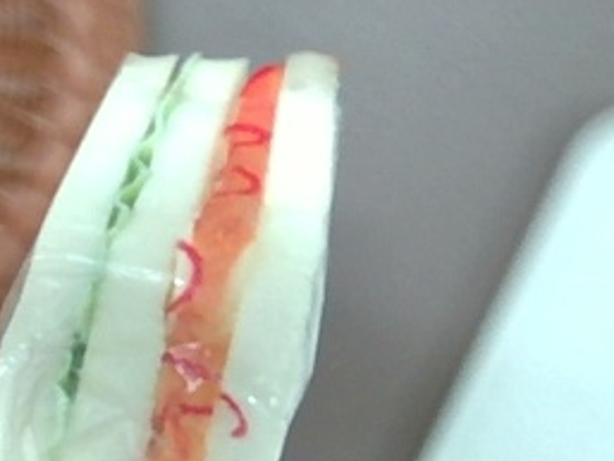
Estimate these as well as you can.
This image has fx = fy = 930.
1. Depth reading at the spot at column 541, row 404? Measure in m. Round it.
0.42 m
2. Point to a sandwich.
column 182, row 359
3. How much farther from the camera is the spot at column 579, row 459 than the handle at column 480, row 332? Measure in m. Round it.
Not in view
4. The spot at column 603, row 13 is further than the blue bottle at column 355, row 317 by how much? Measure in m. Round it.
Not in frame
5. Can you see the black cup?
Nope
